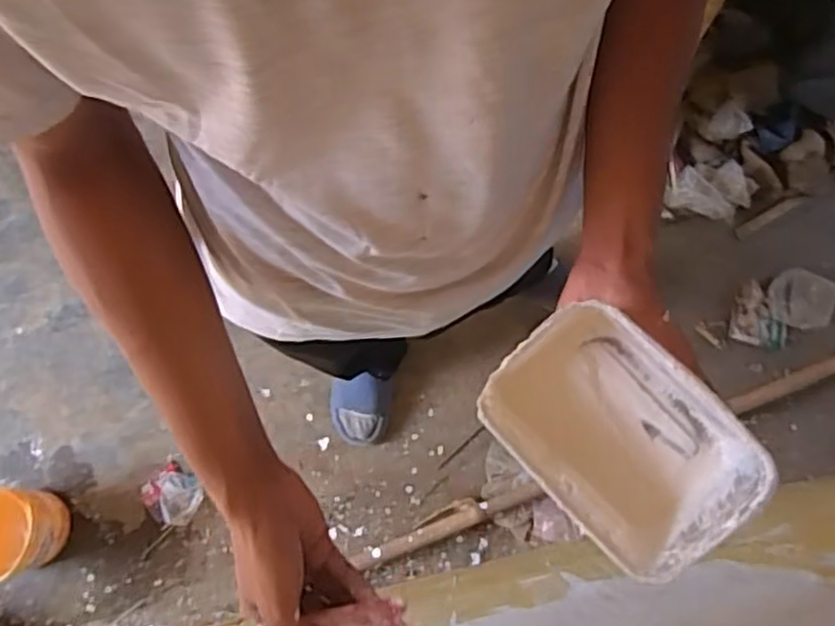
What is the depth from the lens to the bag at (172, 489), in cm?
135.8
